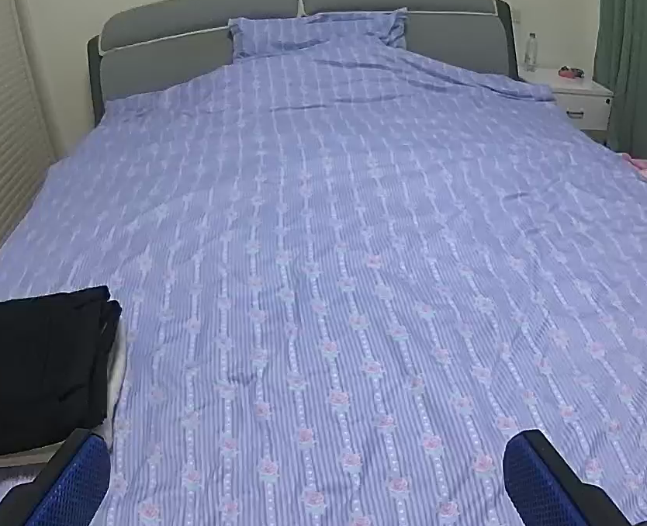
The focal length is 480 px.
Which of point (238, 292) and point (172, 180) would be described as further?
point (172, 180)

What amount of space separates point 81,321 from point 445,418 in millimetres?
514

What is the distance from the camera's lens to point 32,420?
0.499 m

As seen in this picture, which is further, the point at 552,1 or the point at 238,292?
the point at 552,1

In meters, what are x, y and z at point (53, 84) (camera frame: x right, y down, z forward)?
(-1.357, -0.941, 2.043)

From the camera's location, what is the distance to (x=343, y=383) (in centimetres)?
60.0

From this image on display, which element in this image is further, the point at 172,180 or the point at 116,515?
the point at 172,180

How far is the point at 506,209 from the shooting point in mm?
905

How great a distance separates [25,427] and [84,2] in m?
2.130

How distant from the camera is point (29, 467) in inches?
19.83

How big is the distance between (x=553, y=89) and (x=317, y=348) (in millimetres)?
1990

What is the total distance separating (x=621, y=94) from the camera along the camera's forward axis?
1.896 m

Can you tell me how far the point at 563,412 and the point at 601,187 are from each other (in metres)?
0.669

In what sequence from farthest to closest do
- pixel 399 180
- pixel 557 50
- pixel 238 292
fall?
pixel 557 50 > pixel 399 180 > pixel 238 292

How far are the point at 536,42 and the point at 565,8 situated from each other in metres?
0.266

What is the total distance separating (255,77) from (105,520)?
1428 mm

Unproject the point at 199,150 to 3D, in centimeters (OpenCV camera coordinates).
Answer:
(-32.9, -30.6, 123.3)

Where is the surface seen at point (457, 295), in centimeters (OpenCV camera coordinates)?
(20.8, 4.8, 72.5)

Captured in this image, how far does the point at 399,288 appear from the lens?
2.413 feet

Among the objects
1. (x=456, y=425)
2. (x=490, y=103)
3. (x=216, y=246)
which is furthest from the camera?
(x=490, y=103)

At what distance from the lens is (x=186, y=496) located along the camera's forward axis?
0.479 meters

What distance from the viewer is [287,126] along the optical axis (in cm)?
131.4

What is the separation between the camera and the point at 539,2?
78.53 inches
